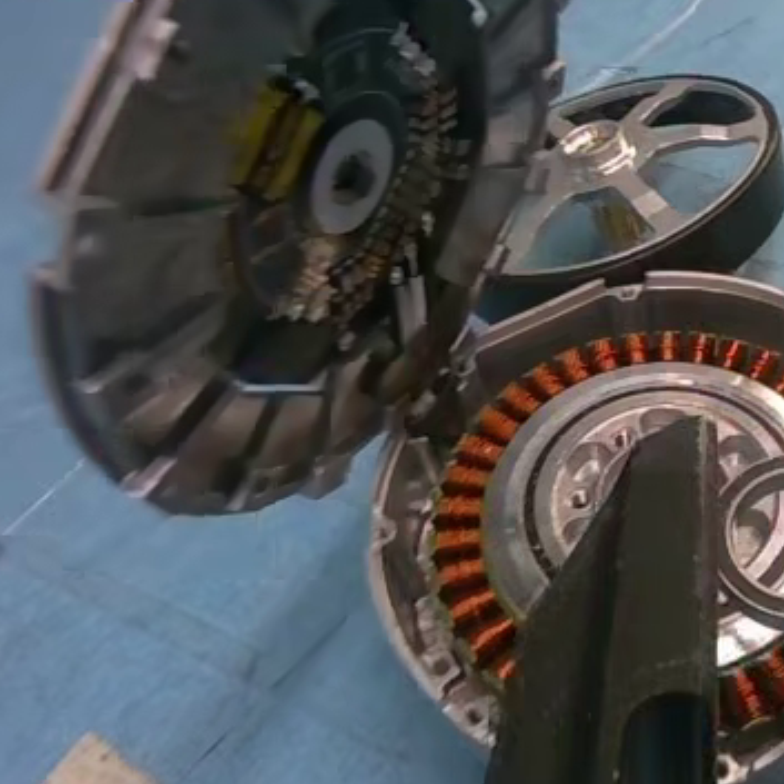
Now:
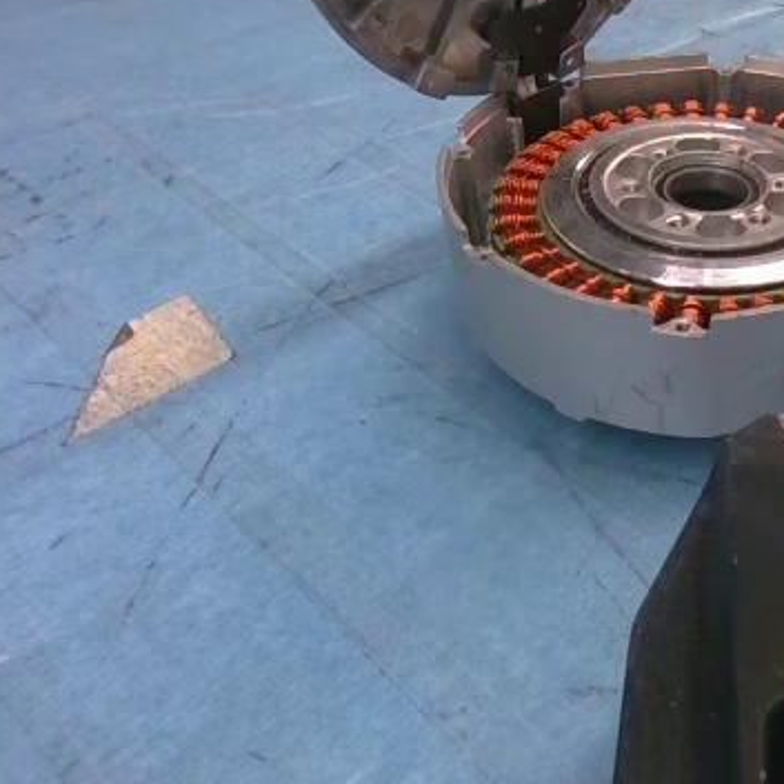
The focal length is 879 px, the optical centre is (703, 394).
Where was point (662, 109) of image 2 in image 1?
[573, 364]
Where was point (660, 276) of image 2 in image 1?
hidden
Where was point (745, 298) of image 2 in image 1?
[754, 661]
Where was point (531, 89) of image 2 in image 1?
[429, 401]
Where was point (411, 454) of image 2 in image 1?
out of view
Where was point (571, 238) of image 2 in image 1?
hidden
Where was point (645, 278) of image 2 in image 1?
hidden
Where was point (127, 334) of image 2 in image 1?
out of view
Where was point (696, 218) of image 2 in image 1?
hidden
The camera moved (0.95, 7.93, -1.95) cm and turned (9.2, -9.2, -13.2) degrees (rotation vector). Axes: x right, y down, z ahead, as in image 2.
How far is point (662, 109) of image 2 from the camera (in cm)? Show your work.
In image 1: (573, 364)
Lens distortion: small
With the camera's turn undone = (573, 364) rotated by (-9.2, 9.2, 13.2) degrees = (708, 492)
Disparity in y = 492 − 109 = 383 px
Pixels from centre = 492 − 394 = 98 px
Depth = (focal length × move down − pixels from centre × move ahead) ÷ disparity = (879 × 7.93 − 98 × (-1.95)) ÷ 383 = (6970.47 − (-191.1)) ÷ 383 = 7161.57 ÷ 383 = 18.7 cm
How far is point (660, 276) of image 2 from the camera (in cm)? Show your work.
In image 1: hidden, so can't triangulate
Estimated depth ≈ 14.1 cm
